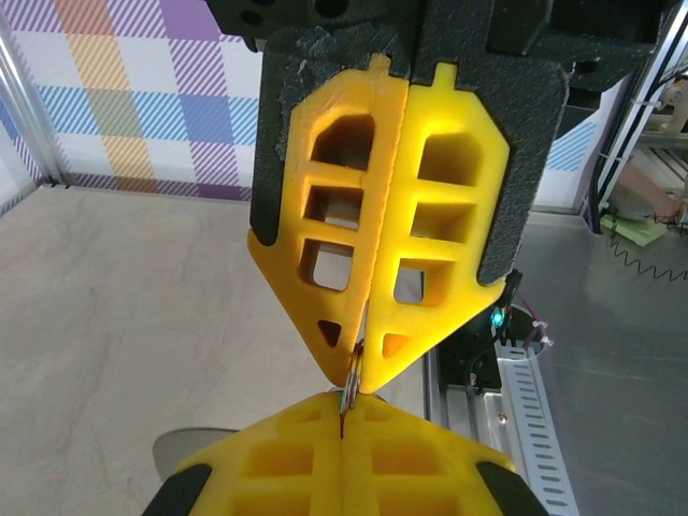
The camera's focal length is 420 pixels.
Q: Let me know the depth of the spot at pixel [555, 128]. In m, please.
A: 0.07 m
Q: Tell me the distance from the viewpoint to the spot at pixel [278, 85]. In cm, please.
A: 7 cm
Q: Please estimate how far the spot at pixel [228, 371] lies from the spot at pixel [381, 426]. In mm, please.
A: 452 mm
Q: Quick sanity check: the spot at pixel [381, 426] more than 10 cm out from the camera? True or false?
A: false
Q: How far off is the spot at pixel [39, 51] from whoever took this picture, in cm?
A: 71 cm
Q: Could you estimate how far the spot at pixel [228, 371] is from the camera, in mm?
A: 494 mm
